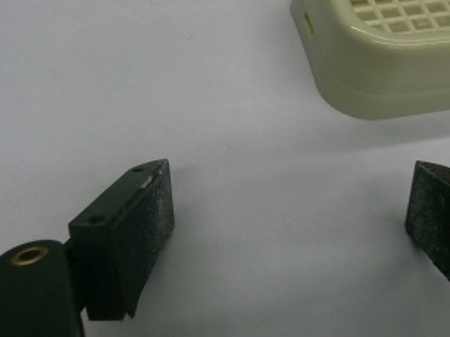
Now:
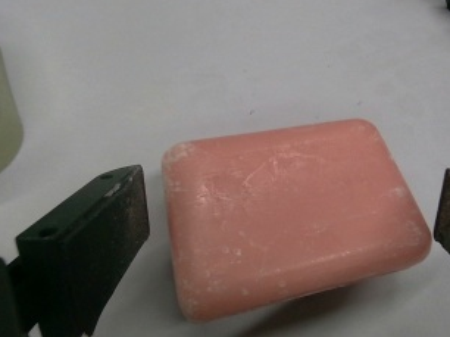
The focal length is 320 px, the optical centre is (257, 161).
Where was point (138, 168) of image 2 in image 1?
on the gripper
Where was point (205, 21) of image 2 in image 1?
out of view
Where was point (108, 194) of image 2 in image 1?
on the gripper
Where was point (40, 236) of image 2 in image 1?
on the gripper
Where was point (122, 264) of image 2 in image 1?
on the gripper
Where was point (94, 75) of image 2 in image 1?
out of view
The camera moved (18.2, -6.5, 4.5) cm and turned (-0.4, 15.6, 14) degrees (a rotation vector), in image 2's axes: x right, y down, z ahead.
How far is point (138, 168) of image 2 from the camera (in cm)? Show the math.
In image 1: it moves with the camera, so can't triangulate
Estimated depth ≈ 8.8 cm
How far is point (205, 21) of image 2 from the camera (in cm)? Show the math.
In image 1: out of view, so can't triangulate
Estimated depth ≈ 17.2 cm
